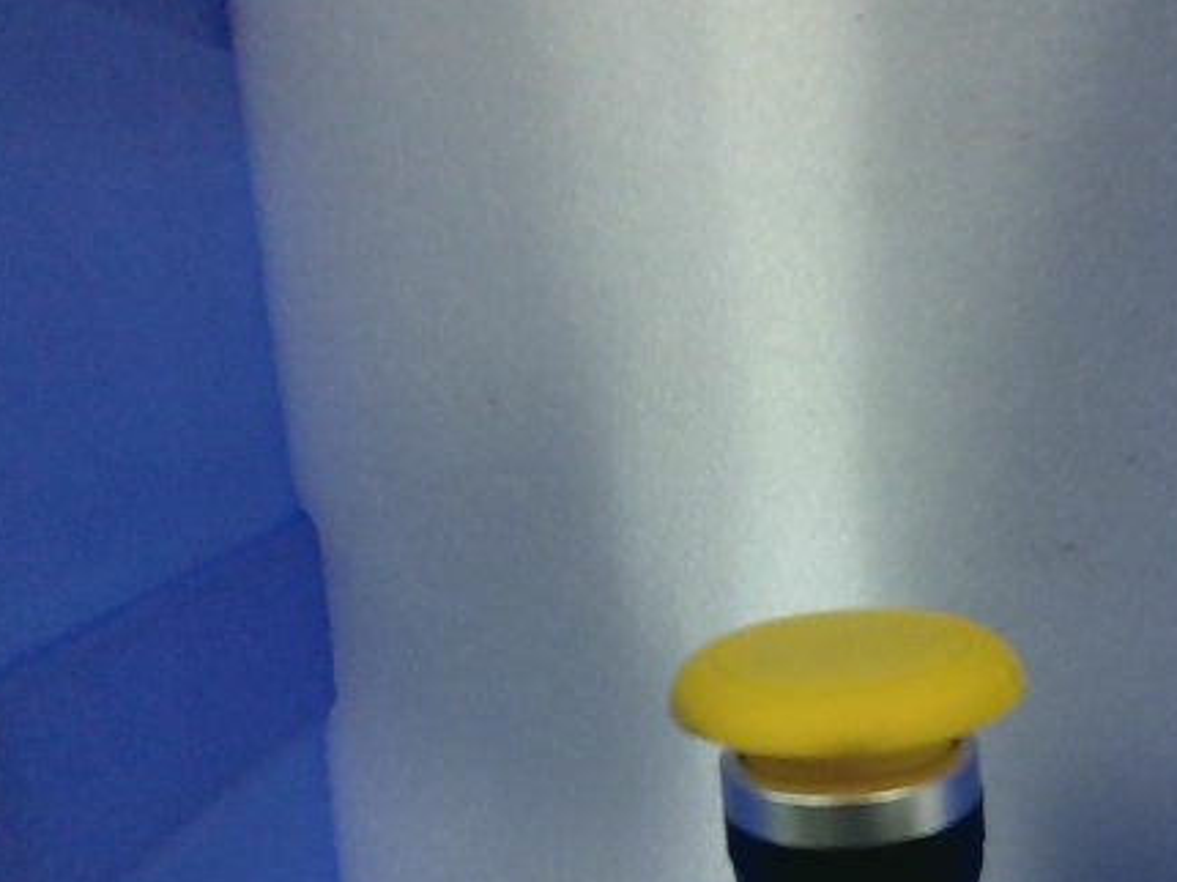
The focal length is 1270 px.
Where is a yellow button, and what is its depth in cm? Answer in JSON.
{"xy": [871, 688], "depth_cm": 14.6}
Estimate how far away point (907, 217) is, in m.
0.208
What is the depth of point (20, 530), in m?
0.156
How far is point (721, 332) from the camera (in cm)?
21.4
